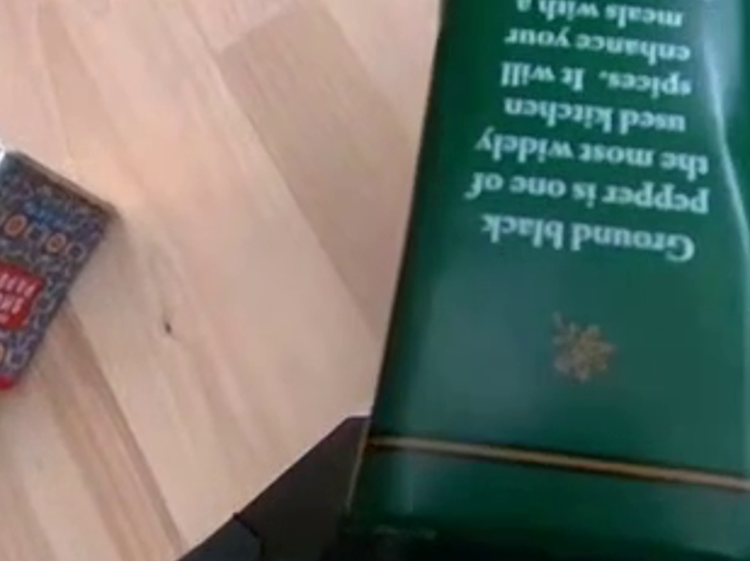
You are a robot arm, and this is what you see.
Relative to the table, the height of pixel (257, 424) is 0.0 centimeters.
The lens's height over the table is 26.3 centimeters.
